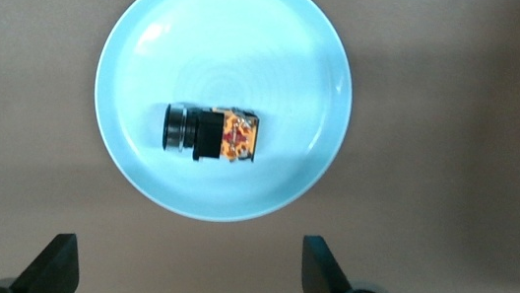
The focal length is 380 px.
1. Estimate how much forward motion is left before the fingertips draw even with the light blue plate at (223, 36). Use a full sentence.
Measured along the approach axis, the fingertips are short of the light blue plate at (223, 36) by 131 millimeters.
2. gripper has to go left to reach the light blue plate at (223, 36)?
No
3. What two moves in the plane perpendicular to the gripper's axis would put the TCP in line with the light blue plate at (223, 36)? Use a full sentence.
The in-plane displacement from the gripper axis to the light blue plate at (223, 36) amounts to 17 millimeters right and 108 millimeters up.
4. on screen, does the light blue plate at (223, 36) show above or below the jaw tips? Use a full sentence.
In the picture, the light blue plate at (223, 36) is above the jaw tips.
